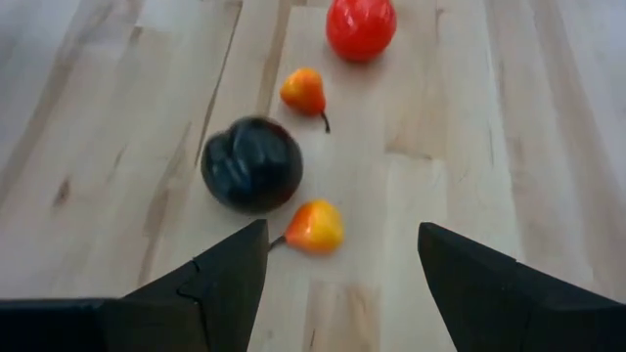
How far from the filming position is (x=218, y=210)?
0.206 metres

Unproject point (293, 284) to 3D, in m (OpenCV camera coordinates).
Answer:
(-0.013, 0.063, 0.189)

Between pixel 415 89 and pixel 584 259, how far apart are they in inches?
6.33

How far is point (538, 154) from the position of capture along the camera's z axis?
0.228 meters

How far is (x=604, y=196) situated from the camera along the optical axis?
0.215 metres

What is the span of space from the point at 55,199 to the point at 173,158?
79 millimetres

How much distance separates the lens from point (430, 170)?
22.1 centimetres

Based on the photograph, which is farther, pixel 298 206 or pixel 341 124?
pixel 341 124

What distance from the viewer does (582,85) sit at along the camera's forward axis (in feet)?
0.838

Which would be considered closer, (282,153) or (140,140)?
(282,153)

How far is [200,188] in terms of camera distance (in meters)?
0.211

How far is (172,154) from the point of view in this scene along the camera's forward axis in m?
0.222

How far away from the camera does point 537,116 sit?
241mm

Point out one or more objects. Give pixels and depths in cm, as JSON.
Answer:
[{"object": "dark ball", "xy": [252, 163], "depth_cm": 16.5}, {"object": "small orange fruits", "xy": [313, 227], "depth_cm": 17.5}]

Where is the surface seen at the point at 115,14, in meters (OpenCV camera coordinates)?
(-0.176, -0.145, 0.276)

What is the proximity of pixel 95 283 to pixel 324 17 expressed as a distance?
0.266 m

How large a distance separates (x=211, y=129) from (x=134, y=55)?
0.335 feet

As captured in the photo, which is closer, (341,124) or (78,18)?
(341,124)
